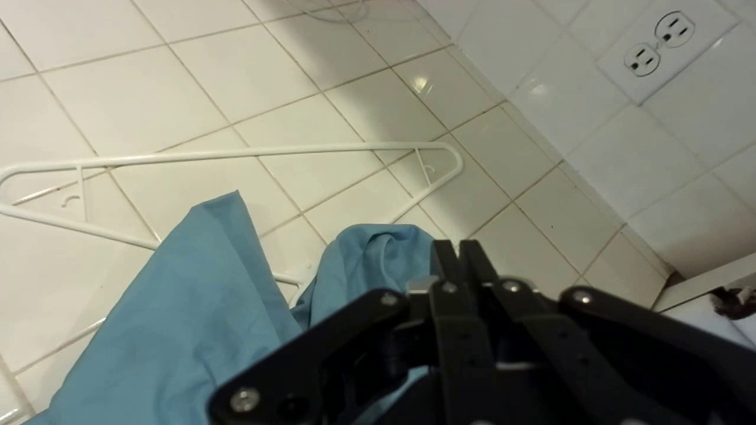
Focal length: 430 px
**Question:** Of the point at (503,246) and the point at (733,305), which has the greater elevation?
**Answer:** the point at (733,305)

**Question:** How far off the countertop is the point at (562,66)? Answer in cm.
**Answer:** 8.5 centimeters

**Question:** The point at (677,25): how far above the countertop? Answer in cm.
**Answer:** 19.4 centimeters

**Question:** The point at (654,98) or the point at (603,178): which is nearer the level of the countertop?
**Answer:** the point at (603,178)

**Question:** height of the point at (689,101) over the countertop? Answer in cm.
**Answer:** 15.2 centimeters

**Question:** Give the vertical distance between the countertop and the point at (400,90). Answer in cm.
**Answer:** 0.0 centimeters

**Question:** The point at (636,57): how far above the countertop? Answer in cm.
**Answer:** 14.7 centimeters

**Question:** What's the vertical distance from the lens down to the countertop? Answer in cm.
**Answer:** 34.0 centimeters

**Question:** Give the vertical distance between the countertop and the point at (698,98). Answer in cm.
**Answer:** 15.9 centimeters

